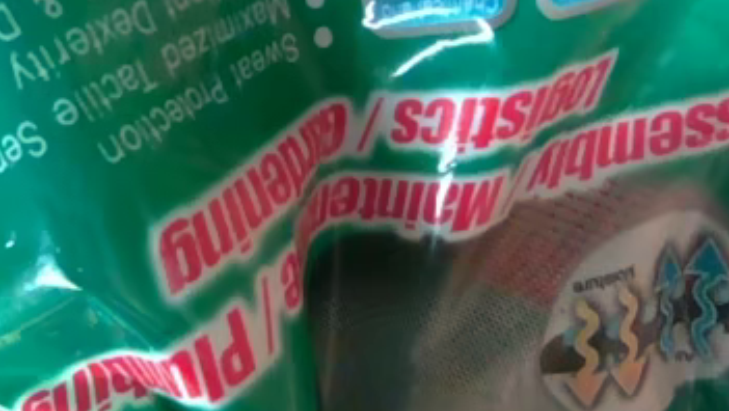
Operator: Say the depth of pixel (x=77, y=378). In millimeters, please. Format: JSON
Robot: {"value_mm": 64}
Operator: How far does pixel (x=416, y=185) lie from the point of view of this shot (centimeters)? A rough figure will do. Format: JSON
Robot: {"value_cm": 9}
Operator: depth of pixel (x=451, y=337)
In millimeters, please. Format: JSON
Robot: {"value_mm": 92}
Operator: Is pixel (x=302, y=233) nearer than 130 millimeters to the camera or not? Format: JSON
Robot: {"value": true}
